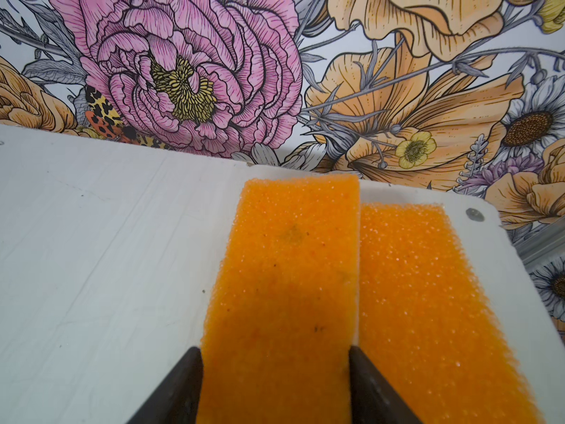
(1) What's the z-distance of the point at <60, 394> from the camera?
Solution: About 9.9 centimetres.
(2) Pick the farther one: the point at <314, 113> or the point at <242, 37>.
Solution: Looks like the point at <314, 113>.
(3) depth of the point at <406, 108>
Solution: Roughly 35.8 centimetres from the viewpoint.
(4) Of the two, the point at <453, 39> and the point at <458, 314>, which one is farther back?
Solution: The point at <453, 39> lies farther out.
(5) What's the depth of the orange sponge @ <285, 264> in this frame?
Solution: 10.9 centimetres from the camera.
(6) Looking at this photo, what's the depth of the point at <17, 293>?
Solution: 12.4 centimetres, roughly.
